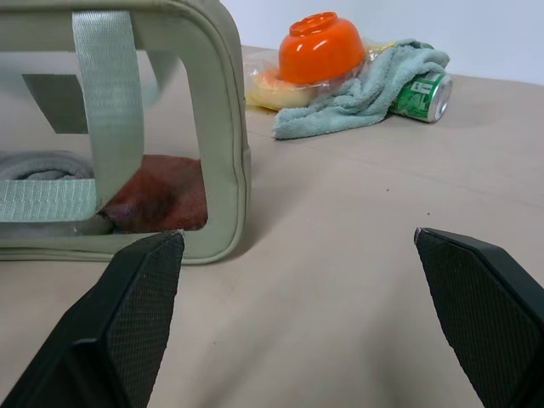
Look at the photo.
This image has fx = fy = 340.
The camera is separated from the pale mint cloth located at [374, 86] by 37.0 cm.
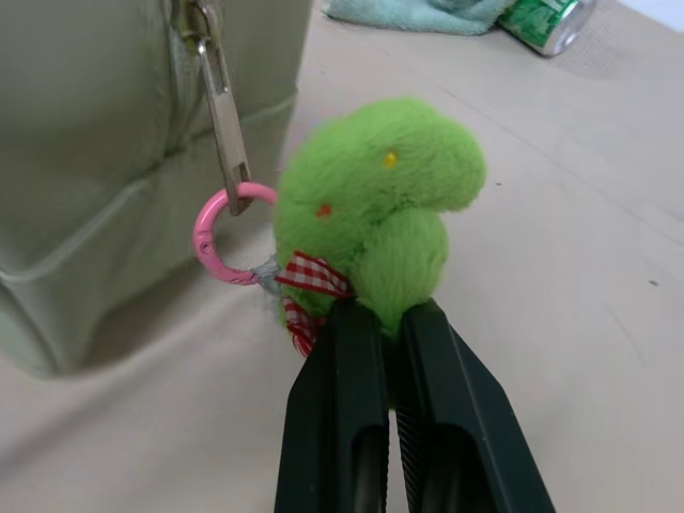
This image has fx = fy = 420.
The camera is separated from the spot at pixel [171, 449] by 13.3 cm.
